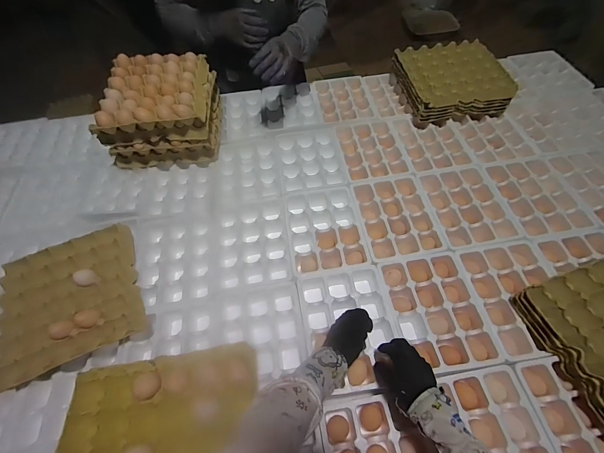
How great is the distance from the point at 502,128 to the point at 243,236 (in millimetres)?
852

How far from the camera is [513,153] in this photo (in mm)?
848

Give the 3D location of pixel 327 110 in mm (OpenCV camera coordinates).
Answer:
(86, -392, 1000)

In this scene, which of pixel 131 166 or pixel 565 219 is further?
pixel 131 166

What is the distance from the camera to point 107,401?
19.21 inches

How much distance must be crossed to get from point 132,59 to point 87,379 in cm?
83.8

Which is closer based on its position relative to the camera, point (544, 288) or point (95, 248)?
point (544, 288)

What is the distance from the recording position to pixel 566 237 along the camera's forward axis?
0.69 meters

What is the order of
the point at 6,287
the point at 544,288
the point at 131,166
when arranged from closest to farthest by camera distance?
the point at 544,288, the point at 6,287, the point at 131,166

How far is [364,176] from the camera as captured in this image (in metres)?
0.83

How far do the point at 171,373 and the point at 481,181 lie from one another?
33.64 inches

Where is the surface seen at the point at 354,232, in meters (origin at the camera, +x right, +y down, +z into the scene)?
(0.131, 0.015, 0.735)

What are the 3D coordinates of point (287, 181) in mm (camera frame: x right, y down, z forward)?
(-41, -126, 836)

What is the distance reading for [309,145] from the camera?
2.990 feet

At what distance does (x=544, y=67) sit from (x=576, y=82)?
0.12 m

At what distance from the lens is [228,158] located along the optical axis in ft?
2.91

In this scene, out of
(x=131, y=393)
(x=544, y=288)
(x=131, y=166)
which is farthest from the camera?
(x=131, y=166)

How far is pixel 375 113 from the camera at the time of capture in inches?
38.16

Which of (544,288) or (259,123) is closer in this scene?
(544,288)

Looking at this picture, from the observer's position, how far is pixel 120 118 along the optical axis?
0.74 m

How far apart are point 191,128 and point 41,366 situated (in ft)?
2.01

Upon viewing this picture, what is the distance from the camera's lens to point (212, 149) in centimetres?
85.4

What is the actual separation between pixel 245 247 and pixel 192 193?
247 mm
